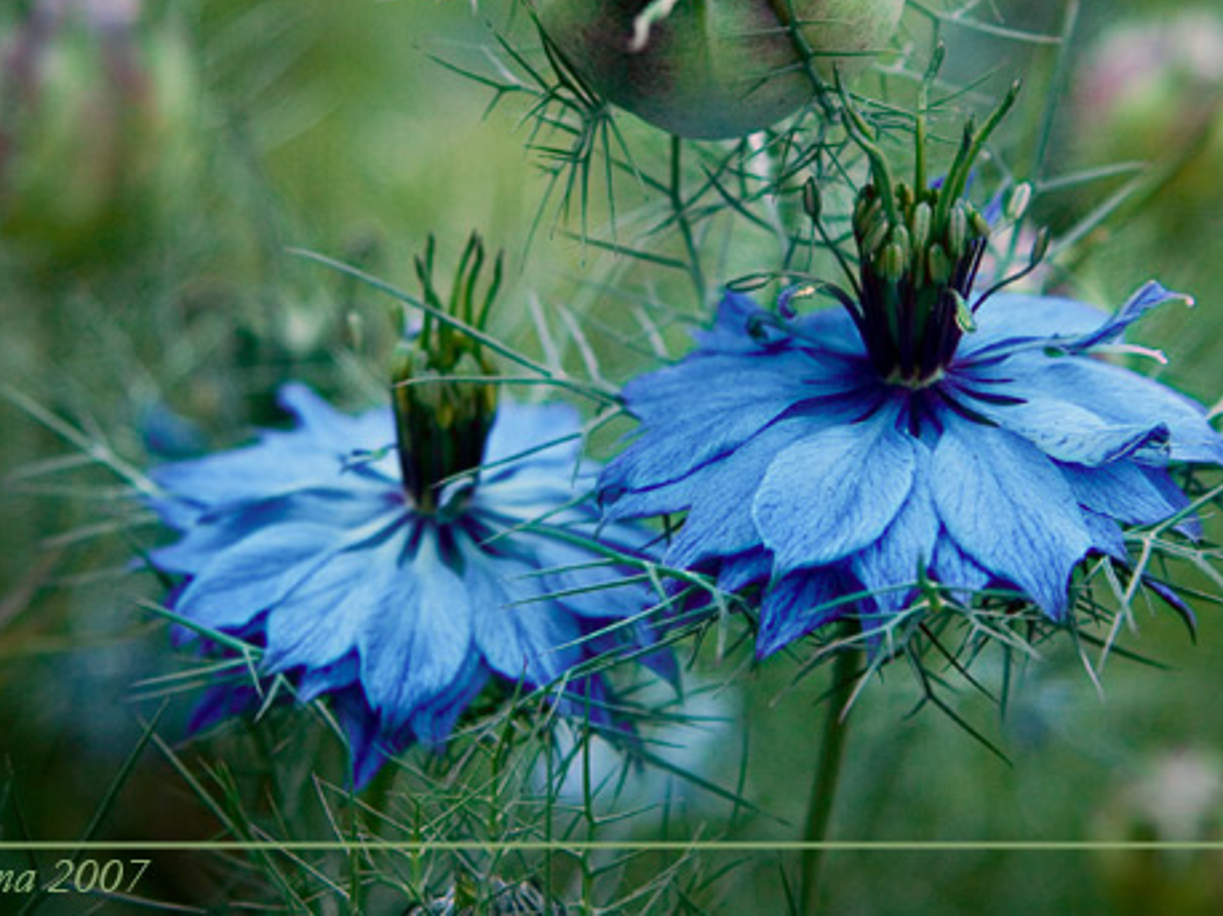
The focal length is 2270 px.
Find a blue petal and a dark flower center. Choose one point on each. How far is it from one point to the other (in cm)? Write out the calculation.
Blue petal: at (711, 412), depth ≈ 15.4 cm
Dark flower center: at (919, 260), depth ≈ 15.4 cm
Gap in the image plane ≈ 1.7 cm
Depth gap = 15.4 − 15.4 = 0.0 cm
Straight-line distance = √(gap in the image plane² + depth gap²) = √(1.7² + 0.0²) = 1.7 cm
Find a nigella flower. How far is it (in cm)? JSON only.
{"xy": [906, 433], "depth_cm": 15.2}
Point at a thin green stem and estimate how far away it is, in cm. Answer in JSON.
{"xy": [687, 225], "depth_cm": 16.6}
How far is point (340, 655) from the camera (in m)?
0.15
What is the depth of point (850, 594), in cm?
14.2
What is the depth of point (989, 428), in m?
0.15
